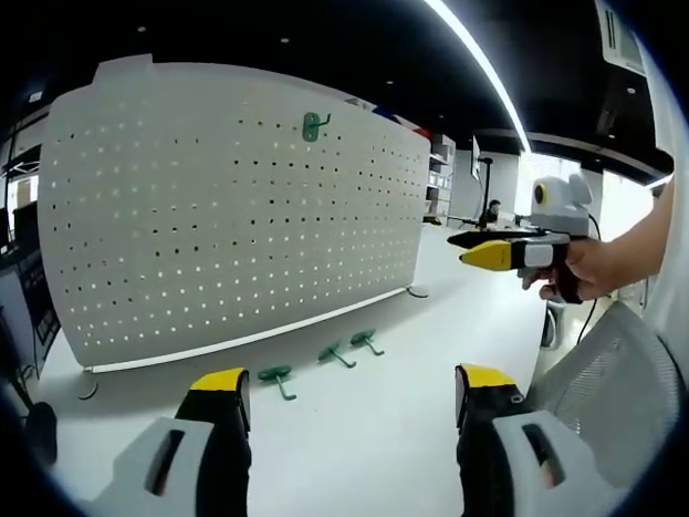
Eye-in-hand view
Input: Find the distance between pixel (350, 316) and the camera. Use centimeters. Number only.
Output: 43.3
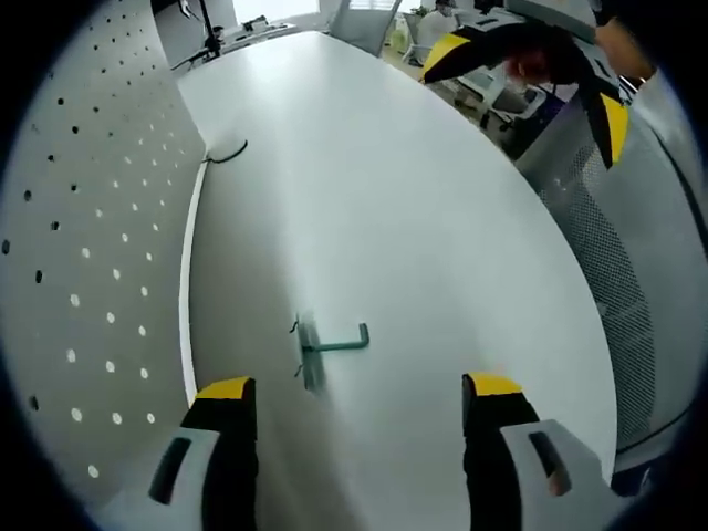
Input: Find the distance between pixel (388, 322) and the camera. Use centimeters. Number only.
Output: 14.5
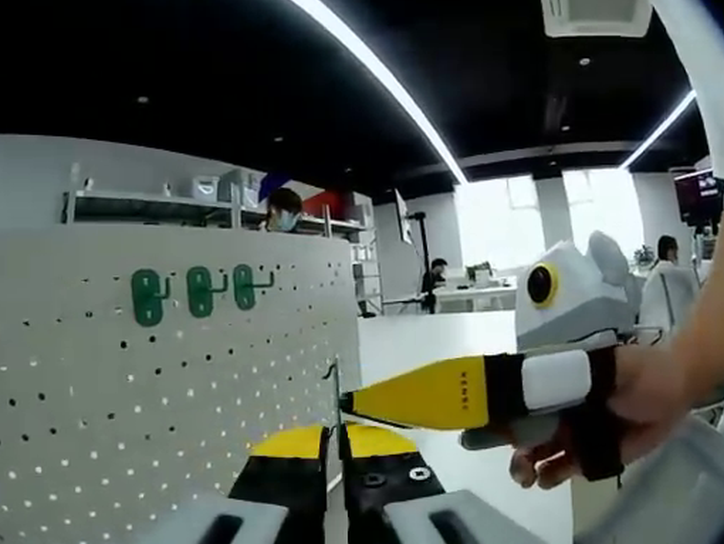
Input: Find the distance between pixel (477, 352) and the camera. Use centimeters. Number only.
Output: 100.3
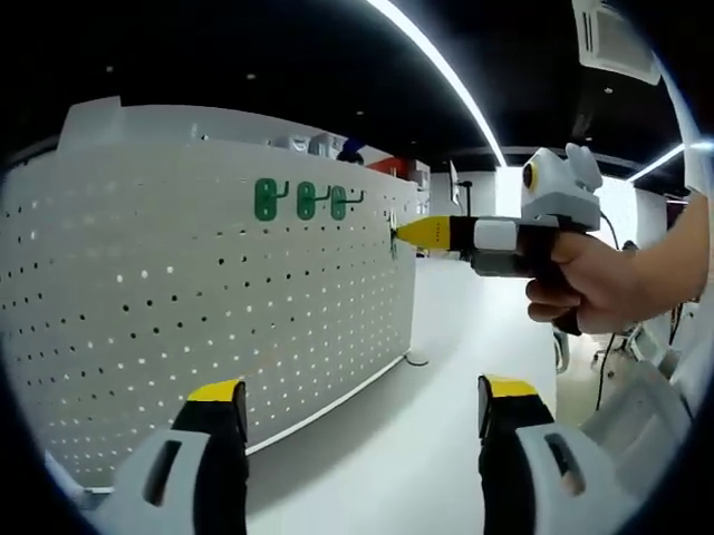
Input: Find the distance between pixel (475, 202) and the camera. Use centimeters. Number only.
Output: 491.3
